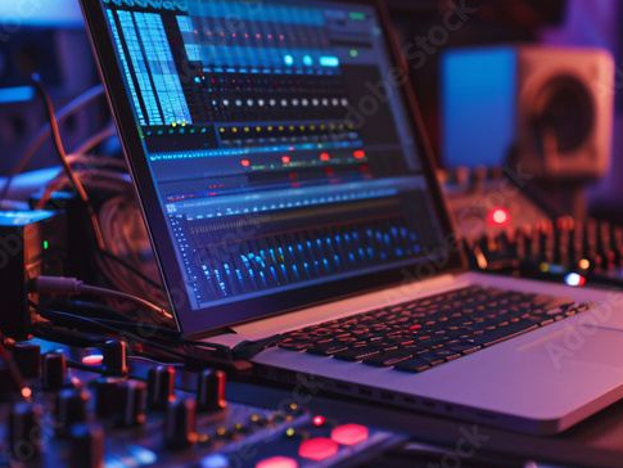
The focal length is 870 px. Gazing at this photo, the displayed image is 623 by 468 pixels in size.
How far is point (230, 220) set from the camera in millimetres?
817

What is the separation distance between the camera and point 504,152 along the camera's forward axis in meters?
2.01

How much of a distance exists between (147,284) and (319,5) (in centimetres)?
37

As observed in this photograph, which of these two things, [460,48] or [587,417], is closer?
[587,417]

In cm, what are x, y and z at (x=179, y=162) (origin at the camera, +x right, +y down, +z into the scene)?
(-12, -6, 78)

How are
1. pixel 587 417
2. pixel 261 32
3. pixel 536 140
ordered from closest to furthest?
1. pixel 587 417
2. pixel 261 32
3. pixel 536 140

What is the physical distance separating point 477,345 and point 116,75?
38cm

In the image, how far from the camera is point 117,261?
897 mm

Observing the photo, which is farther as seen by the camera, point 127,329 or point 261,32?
point 261,32

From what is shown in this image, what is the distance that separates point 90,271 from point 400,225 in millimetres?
348

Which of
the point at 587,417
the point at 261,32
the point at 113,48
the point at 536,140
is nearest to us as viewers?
the point at 587,417

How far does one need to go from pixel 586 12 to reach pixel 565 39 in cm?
11

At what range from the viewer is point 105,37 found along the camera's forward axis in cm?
75

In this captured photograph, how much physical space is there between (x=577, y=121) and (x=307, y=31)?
1334 mm

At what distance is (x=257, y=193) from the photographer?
2.80ft

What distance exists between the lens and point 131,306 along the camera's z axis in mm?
866

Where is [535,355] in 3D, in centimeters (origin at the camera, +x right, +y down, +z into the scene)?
(18, 10, 69)

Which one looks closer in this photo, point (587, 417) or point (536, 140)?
point (587, 417)

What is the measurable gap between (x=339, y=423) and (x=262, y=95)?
44 centimetres

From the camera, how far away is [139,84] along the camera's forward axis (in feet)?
2.53

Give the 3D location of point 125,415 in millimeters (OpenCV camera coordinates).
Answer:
(-108, 105, 505)

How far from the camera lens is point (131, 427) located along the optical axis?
51 cm

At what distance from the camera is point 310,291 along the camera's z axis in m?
0.85
